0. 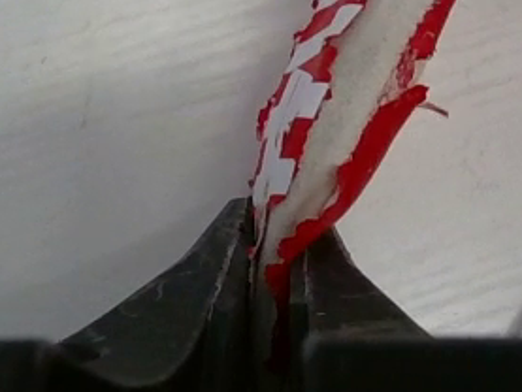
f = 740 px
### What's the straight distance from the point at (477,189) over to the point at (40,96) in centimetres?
About 9.1 cm apart.

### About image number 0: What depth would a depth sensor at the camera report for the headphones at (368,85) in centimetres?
Maybe 11.1 cm.

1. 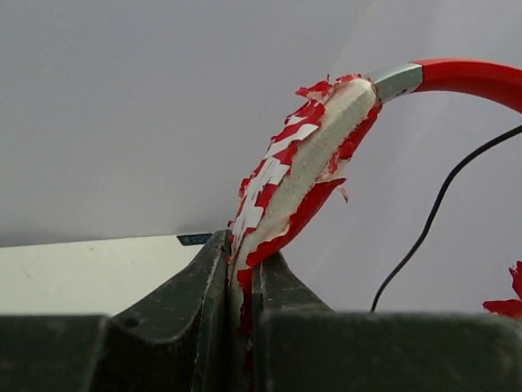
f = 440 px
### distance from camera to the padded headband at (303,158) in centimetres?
The camera is 11.2 cm from the padded headband at (303,158).

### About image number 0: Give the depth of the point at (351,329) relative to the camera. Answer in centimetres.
8.4 cm or so.

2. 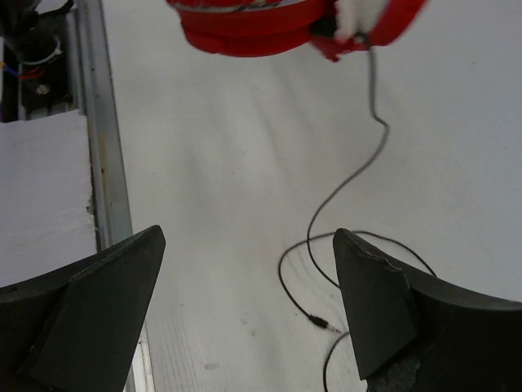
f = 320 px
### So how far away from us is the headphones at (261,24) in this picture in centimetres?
It's about 14.4 cm away.

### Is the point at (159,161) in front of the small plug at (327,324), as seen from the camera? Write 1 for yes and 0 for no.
0

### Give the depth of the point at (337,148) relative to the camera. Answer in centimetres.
It's 42.1 cm away.

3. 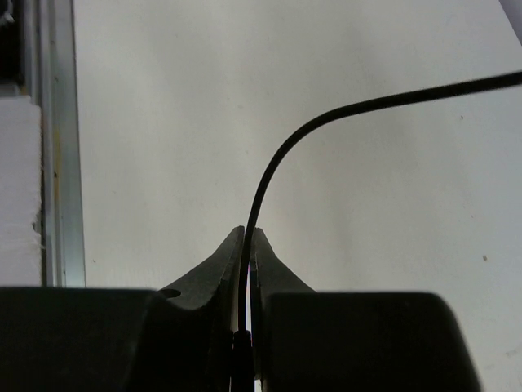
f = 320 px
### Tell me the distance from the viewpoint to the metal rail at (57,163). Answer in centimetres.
That's 37.9 cm.

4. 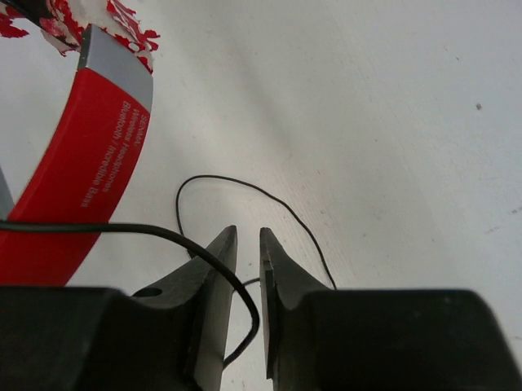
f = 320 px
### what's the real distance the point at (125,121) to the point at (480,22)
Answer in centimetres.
Approximately 40.1 cm.

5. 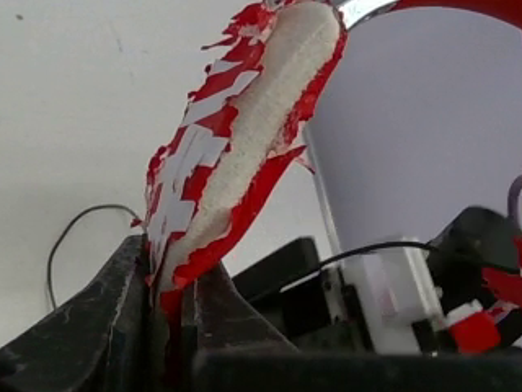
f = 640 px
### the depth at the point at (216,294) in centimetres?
Estimated at 10.4 cm.

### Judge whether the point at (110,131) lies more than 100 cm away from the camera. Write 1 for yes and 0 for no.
0

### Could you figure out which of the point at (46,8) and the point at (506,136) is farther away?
I'd go with the point at (506,136).

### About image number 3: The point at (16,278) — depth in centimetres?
About 33.0 cm.

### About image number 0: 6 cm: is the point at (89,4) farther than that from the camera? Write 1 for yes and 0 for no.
1

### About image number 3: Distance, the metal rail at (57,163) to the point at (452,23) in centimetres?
I'd say 63.5 cm.

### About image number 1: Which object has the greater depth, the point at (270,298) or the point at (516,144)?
I think the point at (516,144).

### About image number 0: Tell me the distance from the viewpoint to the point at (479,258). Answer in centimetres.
Around 15.7 cm.

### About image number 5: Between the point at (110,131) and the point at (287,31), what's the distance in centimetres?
They're about 50.9 cm apart.

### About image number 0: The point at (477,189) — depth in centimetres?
Approximately 15.6 cm.

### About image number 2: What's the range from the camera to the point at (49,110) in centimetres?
The camera is 46.3 cm from the point at (49,110).

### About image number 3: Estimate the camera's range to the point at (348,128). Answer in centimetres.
The depth is 44.0 cm.

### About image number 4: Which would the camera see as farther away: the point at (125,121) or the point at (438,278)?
The point at (438,278).

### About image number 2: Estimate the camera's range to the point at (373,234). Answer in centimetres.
I'd say 36.9 cm.

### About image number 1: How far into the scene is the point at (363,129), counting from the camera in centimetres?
Maybe 11.7 cm.

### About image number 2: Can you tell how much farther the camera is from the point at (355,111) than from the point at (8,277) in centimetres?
About 8.8 cm further away.

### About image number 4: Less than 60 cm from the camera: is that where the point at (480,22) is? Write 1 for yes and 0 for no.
1

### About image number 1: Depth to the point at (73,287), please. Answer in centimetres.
I'd estimate 73.9 cm.

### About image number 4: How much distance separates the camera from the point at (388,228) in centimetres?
I'd say 31.9 cm.

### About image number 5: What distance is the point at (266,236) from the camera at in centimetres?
I'd estimate 73.7 cm.

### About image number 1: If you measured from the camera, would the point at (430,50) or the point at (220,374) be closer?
The closer one is the point at (220,374).

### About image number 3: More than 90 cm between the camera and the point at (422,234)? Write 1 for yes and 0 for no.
0

